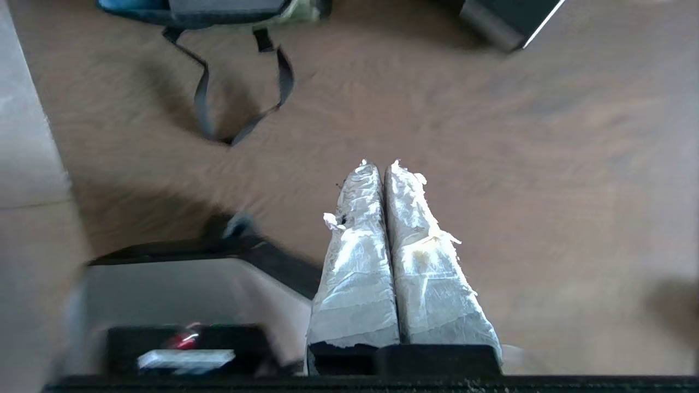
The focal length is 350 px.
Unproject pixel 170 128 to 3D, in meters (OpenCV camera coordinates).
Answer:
(-0.356, -0.136, 0.685)

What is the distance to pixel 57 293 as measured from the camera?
31.71 inches

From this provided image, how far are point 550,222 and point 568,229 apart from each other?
35 mm

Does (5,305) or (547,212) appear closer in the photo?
(547,212)

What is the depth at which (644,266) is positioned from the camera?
24.52 inches

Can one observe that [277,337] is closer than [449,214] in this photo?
Yes

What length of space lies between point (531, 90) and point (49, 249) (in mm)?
1027

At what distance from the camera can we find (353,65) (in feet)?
1.980

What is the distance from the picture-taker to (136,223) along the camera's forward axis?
75.4 cm

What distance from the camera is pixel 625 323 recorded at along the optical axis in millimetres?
669

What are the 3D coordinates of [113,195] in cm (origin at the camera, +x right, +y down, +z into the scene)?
(-50.9, -0.6, 74.3)

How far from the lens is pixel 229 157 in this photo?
68.2 centimetres

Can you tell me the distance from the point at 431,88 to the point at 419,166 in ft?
0.440

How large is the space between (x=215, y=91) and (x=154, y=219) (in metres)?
0.311

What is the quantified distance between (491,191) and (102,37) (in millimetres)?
779

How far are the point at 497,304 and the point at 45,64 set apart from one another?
1017 mm

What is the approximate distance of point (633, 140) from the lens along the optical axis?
0.555m

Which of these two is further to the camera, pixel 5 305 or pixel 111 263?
pixel 5 305

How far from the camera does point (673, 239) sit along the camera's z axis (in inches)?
23.54

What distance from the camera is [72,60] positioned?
0.680 m

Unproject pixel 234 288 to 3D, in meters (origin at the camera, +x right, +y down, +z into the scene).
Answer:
(-0.152, 0.118, 0.456)
